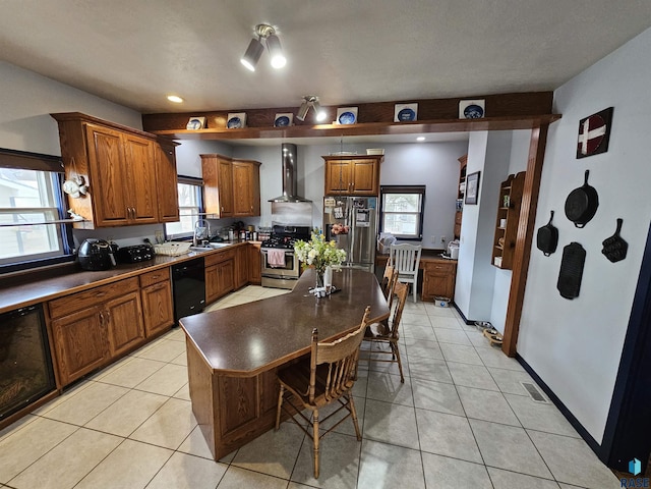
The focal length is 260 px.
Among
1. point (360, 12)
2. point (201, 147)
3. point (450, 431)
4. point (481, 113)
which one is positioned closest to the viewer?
point (360, 12)

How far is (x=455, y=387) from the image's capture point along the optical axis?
2.29 meters

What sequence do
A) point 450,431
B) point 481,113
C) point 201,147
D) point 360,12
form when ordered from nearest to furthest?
point 360,12, point 450,431, point 481,113, point 201,147

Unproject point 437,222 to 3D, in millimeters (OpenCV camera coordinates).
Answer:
(2126, -414, 4914)

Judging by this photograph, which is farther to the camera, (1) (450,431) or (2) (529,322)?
(2) (529,322)

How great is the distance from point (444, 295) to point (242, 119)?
3829 millimetres

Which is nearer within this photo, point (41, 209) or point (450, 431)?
point (450, 431)

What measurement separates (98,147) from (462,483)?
391cm

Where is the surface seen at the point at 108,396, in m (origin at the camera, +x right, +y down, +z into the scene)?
(-1.76, 1.23, 2.11)

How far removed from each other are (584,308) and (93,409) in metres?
3.71

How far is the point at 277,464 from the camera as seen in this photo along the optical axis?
1585 mm

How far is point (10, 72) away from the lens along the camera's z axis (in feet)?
6.95

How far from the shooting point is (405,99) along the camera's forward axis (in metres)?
2.54

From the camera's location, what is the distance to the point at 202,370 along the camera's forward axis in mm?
1579

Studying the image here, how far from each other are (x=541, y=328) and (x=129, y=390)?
11.8 ft

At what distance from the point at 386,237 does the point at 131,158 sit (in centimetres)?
391

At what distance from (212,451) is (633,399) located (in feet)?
8.28

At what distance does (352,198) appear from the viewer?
439 cm

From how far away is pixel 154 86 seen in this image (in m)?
2.41

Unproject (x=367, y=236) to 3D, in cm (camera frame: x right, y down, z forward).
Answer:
(72, -13, 442)

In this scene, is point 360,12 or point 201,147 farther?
point 201,147

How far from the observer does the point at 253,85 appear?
7.63ft

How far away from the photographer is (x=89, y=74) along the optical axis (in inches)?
88.8
